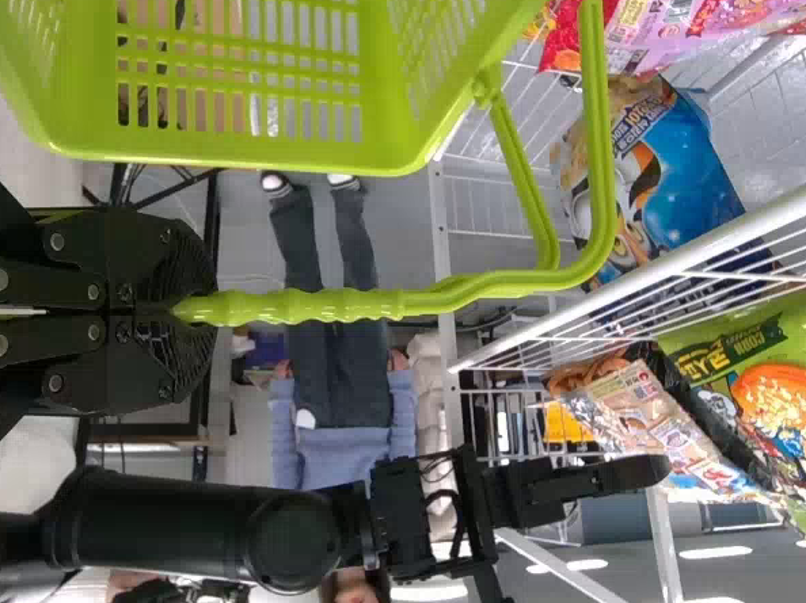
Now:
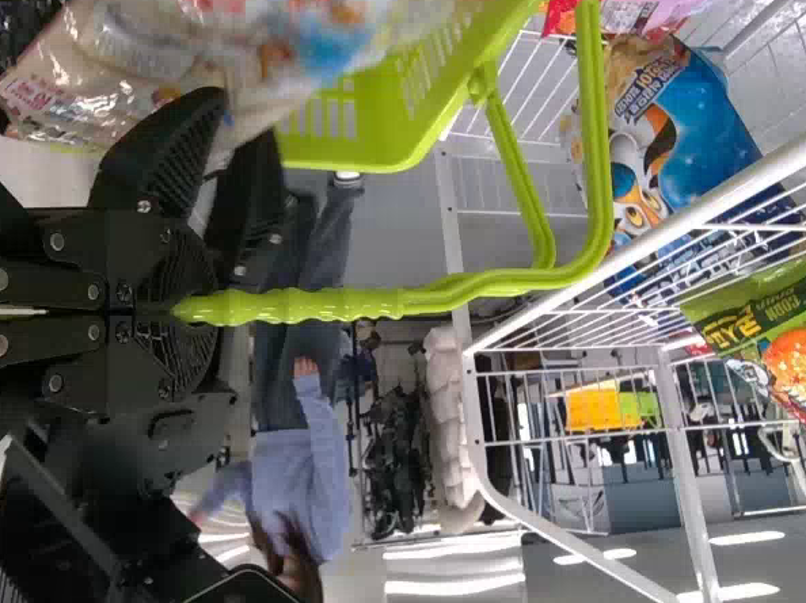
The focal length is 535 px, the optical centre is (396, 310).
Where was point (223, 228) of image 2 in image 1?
moved
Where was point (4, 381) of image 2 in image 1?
on the gripper
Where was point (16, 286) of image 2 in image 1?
on the gripper
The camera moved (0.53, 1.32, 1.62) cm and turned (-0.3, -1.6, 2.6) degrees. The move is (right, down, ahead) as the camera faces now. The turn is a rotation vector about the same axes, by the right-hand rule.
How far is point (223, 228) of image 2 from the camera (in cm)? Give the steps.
Match in image 1: it moved, so can't triangulate
Depth by eye ≈ 22.8 cm
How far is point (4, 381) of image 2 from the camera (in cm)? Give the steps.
Match in image 1: it moves with the camera, so can't triangulate
Depth by eye ≈ 11.9 cm
